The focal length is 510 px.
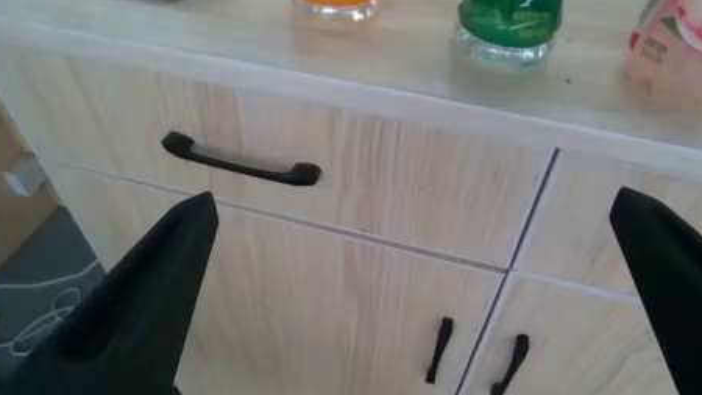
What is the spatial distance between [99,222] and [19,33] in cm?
23.5

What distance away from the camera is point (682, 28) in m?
0.29

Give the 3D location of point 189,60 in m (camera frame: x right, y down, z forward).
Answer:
(-0.112, -0.095, 0.372)

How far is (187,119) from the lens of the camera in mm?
396

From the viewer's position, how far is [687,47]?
0.29m

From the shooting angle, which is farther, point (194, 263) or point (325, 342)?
point (325, 342)

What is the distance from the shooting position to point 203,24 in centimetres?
39.8

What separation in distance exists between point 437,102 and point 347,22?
0.347 ft

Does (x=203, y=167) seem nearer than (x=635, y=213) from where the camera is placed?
No

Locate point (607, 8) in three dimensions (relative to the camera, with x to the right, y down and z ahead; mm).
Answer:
(206, -151, 407)

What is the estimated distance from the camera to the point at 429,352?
22.90 inches

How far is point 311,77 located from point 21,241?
1457 mm

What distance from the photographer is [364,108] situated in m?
0.34

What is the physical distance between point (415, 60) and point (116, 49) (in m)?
0.21

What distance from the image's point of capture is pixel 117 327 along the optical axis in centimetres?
8.4

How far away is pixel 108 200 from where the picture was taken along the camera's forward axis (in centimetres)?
52.9

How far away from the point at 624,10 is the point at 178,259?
1.403ft

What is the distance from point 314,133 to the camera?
0.37 metres

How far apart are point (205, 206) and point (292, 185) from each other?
0.28 metres

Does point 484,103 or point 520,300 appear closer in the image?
point 484,103

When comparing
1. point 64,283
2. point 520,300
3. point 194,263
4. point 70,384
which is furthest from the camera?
point 64,283

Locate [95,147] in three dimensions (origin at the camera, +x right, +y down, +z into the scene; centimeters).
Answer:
(-22.0, -4.2, 46.0)

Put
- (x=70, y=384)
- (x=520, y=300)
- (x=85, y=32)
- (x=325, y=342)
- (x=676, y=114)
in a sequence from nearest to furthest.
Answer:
(x=70, y=384) → (x=676, y=114) → (x=85, y=32) → (x=520, y=300) → (x=325, y=342)
